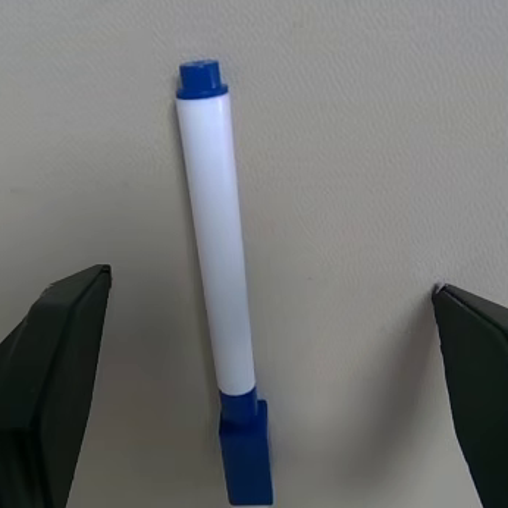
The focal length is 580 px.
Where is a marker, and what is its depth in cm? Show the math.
Position in the image: (223, 254)
Opposite edges: (202, 291), (247, 286)
Span in pixels = √((247 - 202)² + (291 - 286)²) = 45 px
True span ≈ 1.0 cm
Depth = focal length · true span / span in pixels = 580 · 1.0 / 45 = 12.9 cm
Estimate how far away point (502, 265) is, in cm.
12.4
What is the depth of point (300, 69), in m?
0.11
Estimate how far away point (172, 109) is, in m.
0.11
